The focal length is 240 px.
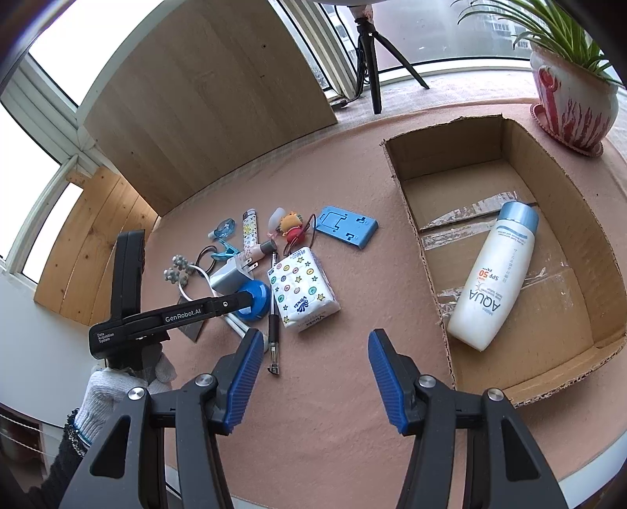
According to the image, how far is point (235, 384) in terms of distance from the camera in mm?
75

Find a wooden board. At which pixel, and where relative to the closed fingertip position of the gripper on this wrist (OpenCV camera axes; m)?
(212, 98), offset (-0.198, -0.363, 0.212)

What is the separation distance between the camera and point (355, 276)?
0.762 feet

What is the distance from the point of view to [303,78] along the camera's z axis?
32.1cm

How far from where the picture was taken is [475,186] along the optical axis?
0.679 feet

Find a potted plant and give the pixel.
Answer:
(572, 106)

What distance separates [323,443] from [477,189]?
11.42 inches

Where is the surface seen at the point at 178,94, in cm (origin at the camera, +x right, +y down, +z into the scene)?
(-27.2, -34.7, 32.3)

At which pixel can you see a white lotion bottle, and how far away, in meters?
(494,274), 0.141 meters

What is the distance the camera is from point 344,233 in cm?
25.4

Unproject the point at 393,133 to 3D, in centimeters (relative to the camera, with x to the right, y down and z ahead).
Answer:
(11.7, -20.3, 30.5)

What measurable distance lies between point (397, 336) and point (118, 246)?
9.96 inches

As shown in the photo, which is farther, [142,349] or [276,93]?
[276,93]

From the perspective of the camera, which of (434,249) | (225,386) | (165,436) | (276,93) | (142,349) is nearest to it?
(225,386)

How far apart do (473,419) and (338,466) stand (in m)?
0.15

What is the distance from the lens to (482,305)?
0.450 ft

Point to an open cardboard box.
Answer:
(427, 243)

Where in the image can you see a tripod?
[372, 59]

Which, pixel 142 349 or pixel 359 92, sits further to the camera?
pixel 359 92

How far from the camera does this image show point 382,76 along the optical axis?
39.5 centimetres

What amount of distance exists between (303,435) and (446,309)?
166 millimetres

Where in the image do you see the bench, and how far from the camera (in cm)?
[333,411], 18.0 cm

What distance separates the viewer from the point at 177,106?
1.128 feet
